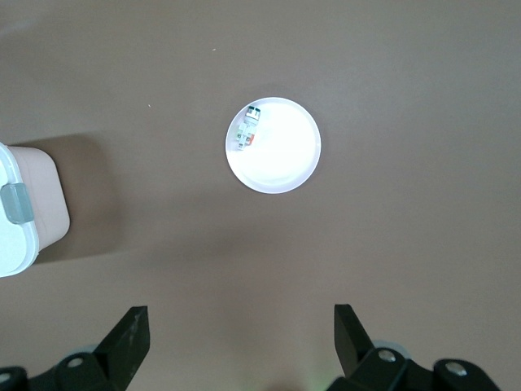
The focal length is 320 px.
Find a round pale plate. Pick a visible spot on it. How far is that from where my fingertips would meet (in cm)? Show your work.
Where the fingertips would meet: pixel (241, 311), depth ≈ 16.4 cm
Round pale plate: pixel (279, 160), depth ≈ 62.6 cm
Ahead = object depth - fingertip depth = 62.6 - 16.4 = 46.2 cm
Right of the fingertips ≈ 4.5 cm
Down from the fingertips ≈ -13.1 cm
Straight-line distance = √(ahead² + right² + down²) = √(46.2² + 4.5² + (-13.1)²) = 48.2 cm
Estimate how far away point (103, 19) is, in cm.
59.6
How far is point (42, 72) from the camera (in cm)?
61.7
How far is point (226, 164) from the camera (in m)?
0.634
